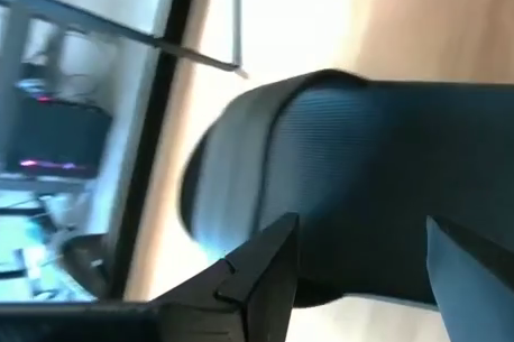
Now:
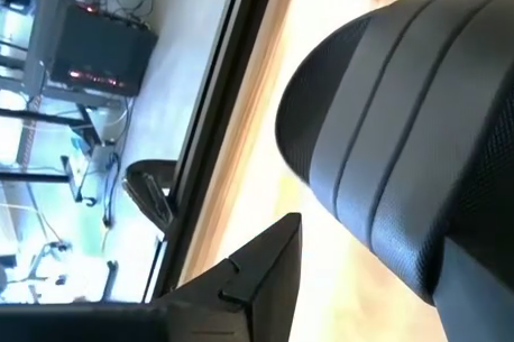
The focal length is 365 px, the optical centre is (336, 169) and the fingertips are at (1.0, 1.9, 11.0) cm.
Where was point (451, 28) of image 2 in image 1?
[247, 111]
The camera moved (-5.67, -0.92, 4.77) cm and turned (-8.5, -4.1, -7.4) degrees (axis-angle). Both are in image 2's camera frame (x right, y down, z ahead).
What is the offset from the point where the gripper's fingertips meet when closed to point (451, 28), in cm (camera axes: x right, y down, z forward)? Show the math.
Same point in image 1: (247, 111)
Lens distortion: small
With the camera's turn undone = (247, 111) rotated by (8.5, 4.1, 7.4) degrees = (283, 45)
Disparity in x = 283 - 451 = -168 px
Pixels from centre = 283 - 336 = -53 px
Depth = (focal length * move right - pixels from centre * move ahead) / disparity = (365 * (-5.67) - (-53) * 4.77) / (-168) = (-2069.55 - (-252.81)) / (-168) = -1816.74 / (-168) = 10.8 cm
Right of the camera = (x - centre x) * depth / focal length = (451 - 336) * 10.8 / 365 = 3.4 cm
Down from the camera = (y - centre y) * depth / focal length = (28 - 169) * 10.8 / 365 = -4.2 cm
From the fingertips = (right, down, depth) - fingertips = (3.4, -4.2, 10.8) - (1.0, 1.9, 11.0) = (2.4, -6.1, -0.2) cm
If I closed now, would that point be between the fingertips? no
